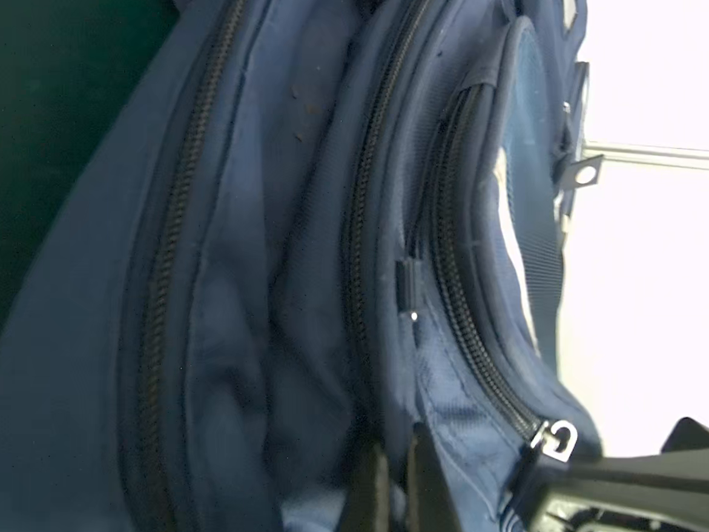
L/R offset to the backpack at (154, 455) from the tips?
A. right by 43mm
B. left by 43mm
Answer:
B. left by 43mm
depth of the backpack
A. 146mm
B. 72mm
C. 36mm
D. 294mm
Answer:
B. 72mm
